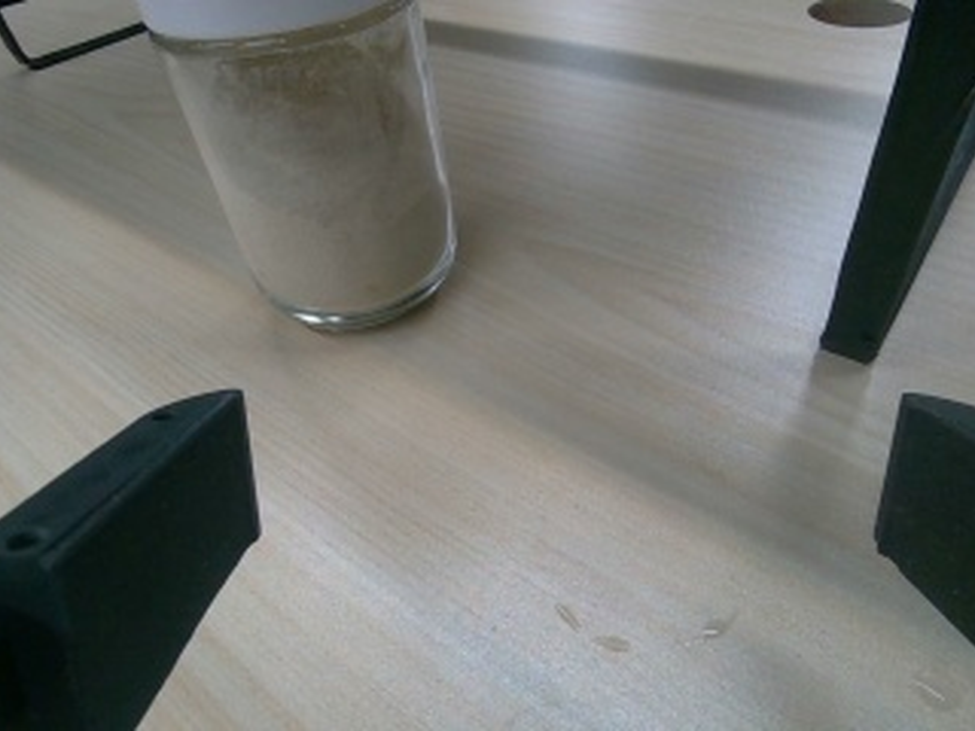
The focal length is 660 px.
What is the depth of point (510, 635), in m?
0.113
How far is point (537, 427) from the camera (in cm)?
14.6
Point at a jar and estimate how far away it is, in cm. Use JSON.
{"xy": [297, 74], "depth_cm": 12.7}
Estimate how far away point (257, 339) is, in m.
0.175
